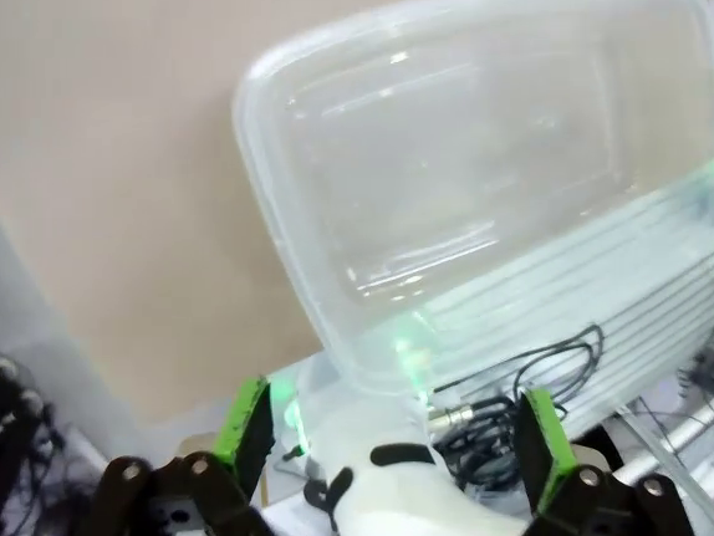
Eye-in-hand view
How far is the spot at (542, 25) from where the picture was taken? It's roughly 29.5 cm from the lens.
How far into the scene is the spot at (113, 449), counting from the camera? 138.1 cm or so.
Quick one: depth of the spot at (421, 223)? The spot at (421, 223) sits about 33.8 cm away.
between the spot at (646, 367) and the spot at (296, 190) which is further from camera The spot at (646, 367), by depth.
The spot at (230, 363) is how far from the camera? Around 35.1 cm.
